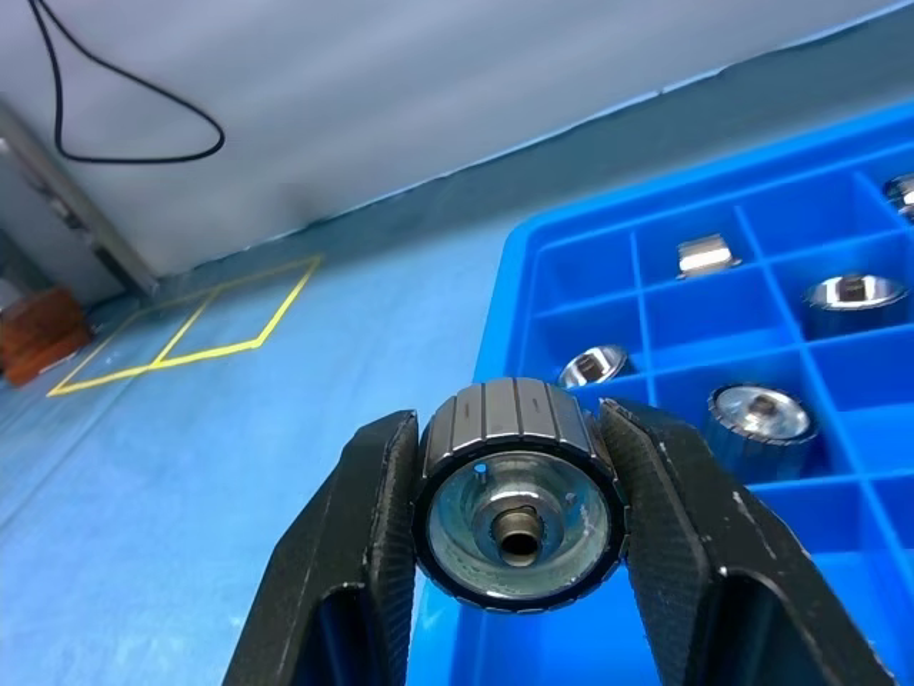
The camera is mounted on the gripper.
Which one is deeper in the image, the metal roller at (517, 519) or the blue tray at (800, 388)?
the blue tray

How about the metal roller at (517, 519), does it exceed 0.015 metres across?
yep

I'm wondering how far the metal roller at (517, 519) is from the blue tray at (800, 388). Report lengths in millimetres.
about 164 millimetres

